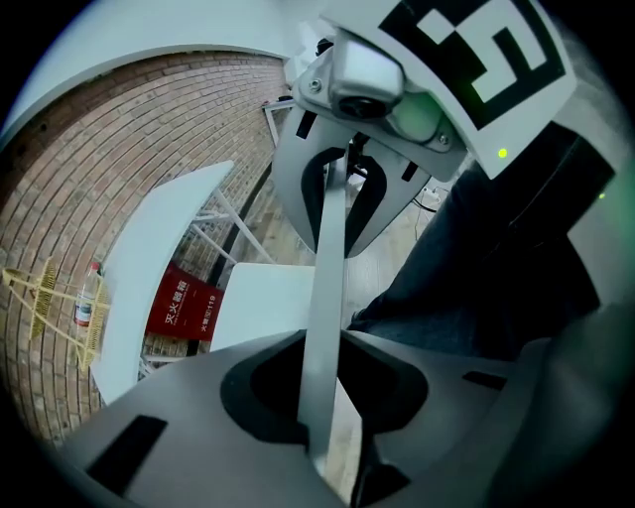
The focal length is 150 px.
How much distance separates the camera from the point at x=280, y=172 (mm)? ~88 millimeters
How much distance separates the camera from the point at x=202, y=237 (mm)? ~793 millimeters
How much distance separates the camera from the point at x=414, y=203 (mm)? ~1180 millimeters
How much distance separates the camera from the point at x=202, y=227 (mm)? ~868 millimeters
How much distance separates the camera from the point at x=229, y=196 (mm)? ~1089 millimeters
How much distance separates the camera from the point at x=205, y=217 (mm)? ~607 millimeters
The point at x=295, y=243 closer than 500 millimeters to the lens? nope
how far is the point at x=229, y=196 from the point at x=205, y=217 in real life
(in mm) ~610 millimeters
